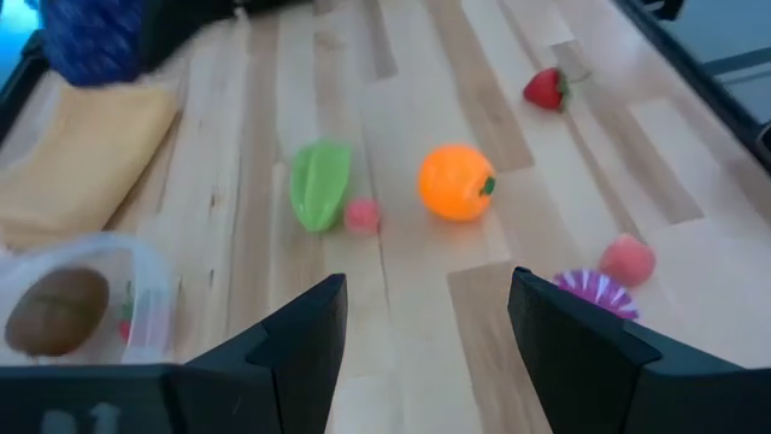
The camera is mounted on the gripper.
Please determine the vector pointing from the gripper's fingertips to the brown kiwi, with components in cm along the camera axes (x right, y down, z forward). (-23.5, 4.4, 15.2)
